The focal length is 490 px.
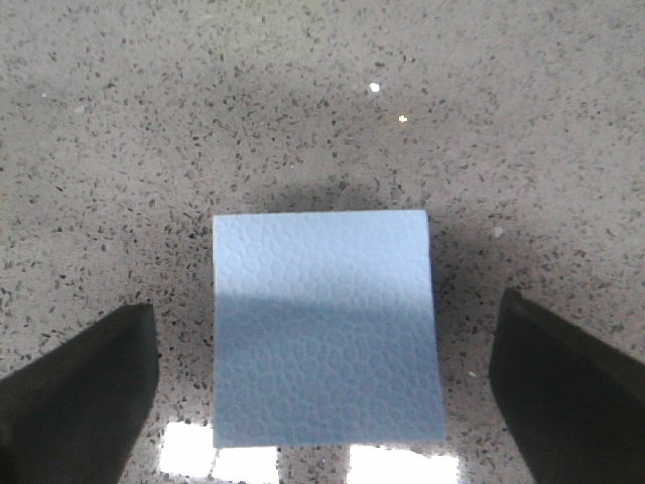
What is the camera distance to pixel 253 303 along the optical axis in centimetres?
13.2

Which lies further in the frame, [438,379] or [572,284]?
[572,284]

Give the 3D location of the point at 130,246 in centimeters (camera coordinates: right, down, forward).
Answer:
(-7.6, 1.1, 19.5)

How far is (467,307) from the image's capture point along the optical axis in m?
0.19

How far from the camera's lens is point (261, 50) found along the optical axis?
0.21 meters

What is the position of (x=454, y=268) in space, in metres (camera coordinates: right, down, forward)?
(0.052, 0.019, 0.196)

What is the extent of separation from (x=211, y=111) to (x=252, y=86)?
20mm

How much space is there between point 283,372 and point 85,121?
14.1cm

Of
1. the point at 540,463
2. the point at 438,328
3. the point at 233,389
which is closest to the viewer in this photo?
the point at 540,463

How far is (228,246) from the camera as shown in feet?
0.44

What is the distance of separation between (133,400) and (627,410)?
0.08 m

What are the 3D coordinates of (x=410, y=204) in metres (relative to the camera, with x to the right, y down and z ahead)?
(0.035, -0.006, 0.200)

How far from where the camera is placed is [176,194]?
199 mm

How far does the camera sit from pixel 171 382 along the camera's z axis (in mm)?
187

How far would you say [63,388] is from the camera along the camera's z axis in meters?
0.07

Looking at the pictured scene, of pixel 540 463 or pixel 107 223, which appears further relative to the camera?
pixel 107 223

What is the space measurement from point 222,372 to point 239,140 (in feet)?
0.34

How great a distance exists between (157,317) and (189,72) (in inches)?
3.99

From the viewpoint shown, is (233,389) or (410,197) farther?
(410,197)

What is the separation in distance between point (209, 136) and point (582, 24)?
16.7 centimetres

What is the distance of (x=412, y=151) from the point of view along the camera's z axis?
20.4 cm

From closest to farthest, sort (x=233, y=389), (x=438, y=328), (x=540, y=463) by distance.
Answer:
(x=540, y=463) < (x=233, y=389) < (x=438, y=328)

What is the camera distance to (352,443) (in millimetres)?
126
